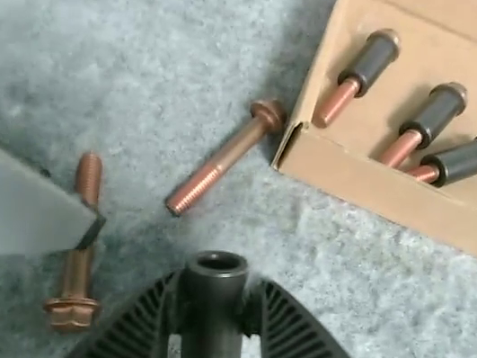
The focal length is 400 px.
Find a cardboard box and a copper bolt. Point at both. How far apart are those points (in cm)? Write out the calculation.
Cardboard box: at (456, 32), depth ~ 26.4 cm
Copper bolt: at (269, 115), depth ~ 19.9 cm
Difference in the image plane ~ 14.4 cm
Depth difference = 26.4 - 19.9 = 6.5 cm
Distance = sqrt(difference in the image plane**2 + depth difference**2) = sqrt(14.4**2 + 6.5**2) = 15.8 cm
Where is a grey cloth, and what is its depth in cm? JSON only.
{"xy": [141, 77], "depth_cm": 20.7}
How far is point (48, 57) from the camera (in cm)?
20.0
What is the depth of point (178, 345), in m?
0.156
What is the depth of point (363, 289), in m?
0.184
